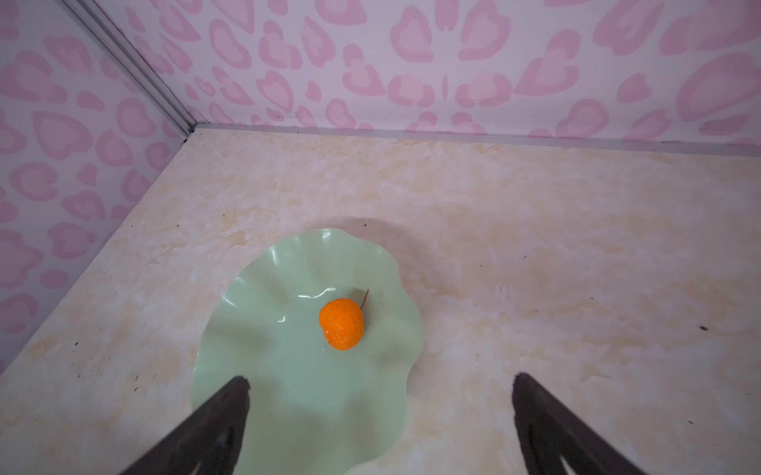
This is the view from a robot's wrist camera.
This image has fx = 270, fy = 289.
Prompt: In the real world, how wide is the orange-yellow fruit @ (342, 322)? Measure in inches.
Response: ~1.6 inches.

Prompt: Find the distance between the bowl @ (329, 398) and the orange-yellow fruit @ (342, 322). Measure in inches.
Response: ~3.1 inches.

